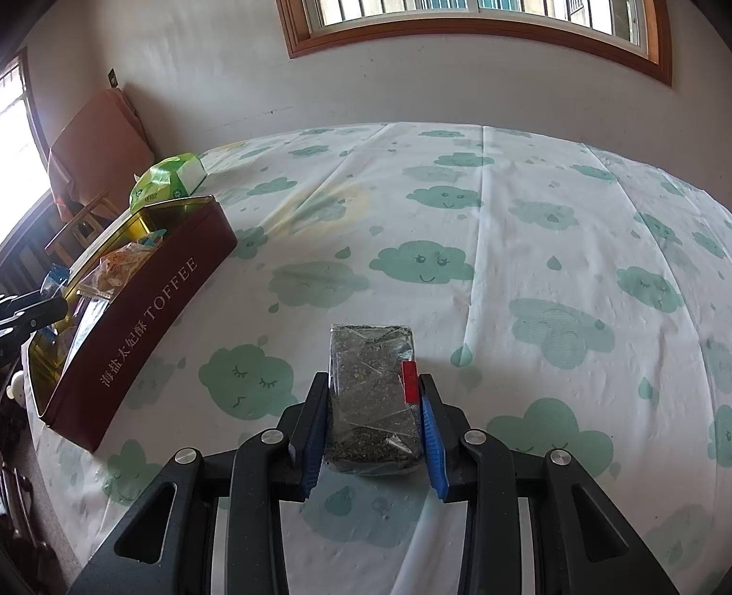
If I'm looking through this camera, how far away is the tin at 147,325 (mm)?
173 millimeters

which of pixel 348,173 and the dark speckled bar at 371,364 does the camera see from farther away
pixel 348,173

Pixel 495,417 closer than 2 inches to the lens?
no

